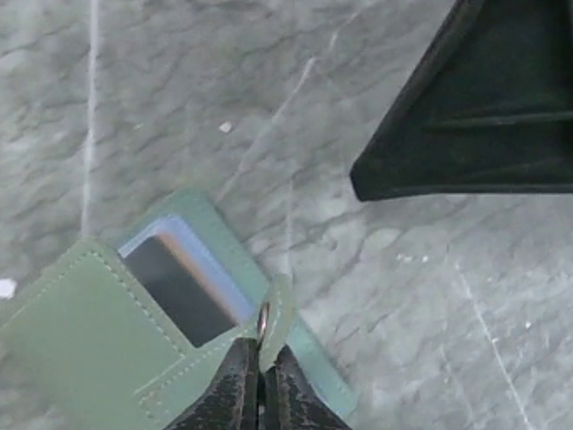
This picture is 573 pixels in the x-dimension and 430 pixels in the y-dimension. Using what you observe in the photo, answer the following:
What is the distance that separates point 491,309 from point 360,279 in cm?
6.1

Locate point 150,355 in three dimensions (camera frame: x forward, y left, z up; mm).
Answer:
(223, 47, -49)

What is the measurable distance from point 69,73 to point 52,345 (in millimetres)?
96

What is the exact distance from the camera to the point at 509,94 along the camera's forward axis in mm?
197

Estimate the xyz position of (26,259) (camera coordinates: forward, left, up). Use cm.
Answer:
(22.1, 8.9, -1.5)

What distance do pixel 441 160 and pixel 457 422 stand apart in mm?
114

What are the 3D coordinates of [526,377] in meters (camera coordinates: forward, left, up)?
(0.276, -0.102, -0.069)

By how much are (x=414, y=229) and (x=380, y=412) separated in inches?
2.94

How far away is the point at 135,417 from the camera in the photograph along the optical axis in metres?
0.219

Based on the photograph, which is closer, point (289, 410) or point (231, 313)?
point (289, 410)

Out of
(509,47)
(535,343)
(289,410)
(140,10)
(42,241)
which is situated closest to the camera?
(289,410)

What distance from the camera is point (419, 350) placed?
26.2 cm

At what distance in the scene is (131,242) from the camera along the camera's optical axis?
23.3 centimetres

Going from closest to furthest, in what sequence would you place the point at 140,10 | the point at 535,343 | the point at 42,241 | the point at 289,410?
the point at 289,410 → the point at 42,241 → the point at 140,10 → the point at 535,343

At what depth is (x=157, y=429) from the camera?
22.0cm

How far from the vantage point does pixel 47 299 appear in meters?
0.220

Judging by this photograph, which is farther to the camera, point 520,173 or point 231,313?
point 231,313

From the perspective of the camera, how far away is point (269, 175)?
253 mm

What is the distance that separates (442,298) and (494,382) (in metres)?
0.043

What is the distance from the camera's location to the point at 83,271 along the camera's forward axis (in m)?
0.224

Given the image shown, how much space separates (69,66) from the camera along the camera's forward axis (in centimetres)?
23.6

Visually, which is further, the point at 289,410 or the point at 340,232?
the point at 340,232

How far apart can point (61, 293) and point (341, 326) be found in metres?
0.105
